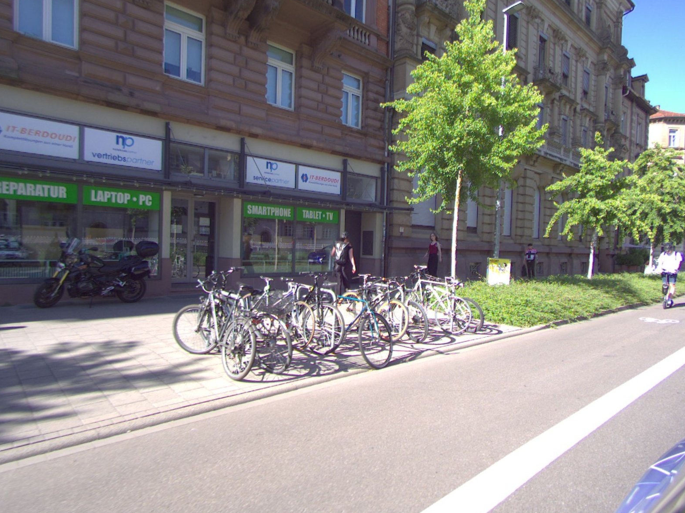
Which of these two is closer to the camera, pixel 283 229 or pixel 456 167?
pixel 456 167

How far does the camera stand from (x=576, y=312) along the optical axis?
10.6 metres

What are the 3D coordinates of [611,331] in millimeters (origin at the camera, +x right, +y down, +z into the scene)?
(5255, 1421, 8792)

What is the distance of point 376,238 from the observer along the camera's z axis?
15424 millimetres

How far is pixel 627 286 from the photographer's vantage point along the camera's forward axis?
49.3ft

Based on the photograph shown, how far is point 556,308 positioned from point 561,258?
17.5m

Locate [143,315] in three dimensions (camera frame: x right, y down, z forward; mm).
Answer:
(-3627, 1032, 7653)

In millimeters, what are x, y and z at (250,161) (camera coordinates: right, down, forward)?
(-2548, -2506, 11685)

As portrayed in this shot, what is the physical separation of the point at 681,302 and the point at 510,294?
8852 millimetres

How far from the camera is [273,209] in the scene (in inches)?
487

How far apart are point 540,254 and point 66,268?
22720 millimetres

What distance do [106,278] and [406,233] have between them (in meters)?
10.6

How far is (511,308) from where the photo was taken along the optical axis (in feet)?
31.6

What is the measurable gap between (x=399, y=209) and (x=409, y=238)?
1.15 metres

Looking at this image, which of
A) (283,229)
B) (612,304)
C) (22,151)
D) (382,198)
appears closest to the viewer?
(22,151)

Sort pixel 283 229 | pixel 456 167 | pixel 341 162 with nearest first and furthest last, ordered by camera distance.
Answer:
pixel 456 167 → pixel 341 162 → pixel 283 229

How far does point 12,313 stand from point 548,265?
81.0 ft

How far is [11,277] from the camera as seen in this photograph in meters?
8.20

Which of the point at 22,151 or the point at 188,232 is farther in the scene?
the point at 188,232

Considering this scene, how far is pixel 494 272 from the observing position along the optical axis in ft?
44.5

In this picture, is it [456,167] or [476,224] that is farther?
[476,224]

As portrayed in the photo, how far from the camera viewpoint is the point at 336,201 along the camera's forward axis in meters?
13.9

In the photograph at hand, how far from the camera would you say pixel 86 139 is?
8.96 metres
